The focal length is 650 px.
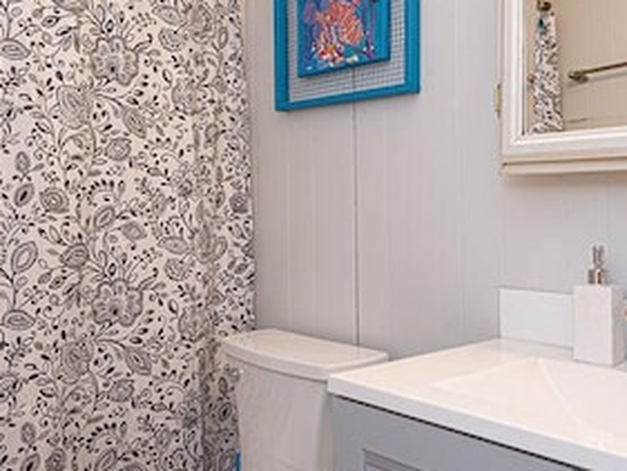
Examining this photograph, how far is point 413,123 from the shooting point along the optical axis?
60.1 inches

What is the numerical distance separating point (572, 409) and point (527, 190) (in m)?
0.44

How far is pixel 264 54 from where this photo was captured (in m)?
2.01

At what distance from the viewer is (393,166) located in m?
1.58

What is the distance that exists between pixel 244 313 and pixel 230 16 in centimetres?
92

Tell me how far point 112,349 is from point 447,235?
95 cm

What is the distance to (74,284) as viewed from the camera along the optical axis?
1673 mm

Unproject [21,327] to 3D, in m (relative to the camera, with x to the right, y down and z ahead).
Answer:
(-0.71, 0.22, 1.57)

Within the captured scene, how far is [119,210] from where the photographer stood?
5.81 feet

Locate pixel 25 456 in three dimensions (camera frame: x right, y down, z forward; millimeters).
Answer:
(-702, 537, 1573)

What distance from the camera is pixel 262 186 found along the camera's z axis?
6.67 feet

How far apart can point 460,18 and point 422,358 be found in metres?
0.73

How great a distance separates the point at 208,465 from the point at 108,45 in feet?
4.15

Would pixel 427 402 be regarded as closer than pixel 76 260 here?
Yes

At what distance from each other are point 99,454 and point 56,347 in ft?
1.10

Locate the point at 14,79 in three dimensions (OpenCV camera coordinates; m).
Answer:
(-0.72, -0.38, 1.56)

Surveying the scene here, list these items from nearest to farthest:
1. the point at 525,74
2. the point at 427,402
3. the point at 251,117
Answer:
the point at 427,402, the point at 525,74, the point at 251,117

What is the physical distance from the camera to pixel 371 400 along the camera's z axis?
99cm

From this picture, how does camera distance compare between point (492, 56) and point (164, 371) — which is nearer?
point (492, 56)

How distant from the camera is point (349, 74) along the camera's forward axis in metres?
1.68

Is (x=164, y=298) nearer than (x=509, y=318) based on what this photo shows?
No

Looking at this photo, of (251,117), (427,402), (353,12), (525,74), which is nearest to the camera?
(427,402)

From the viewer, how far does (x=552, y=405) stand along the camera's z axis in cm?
108
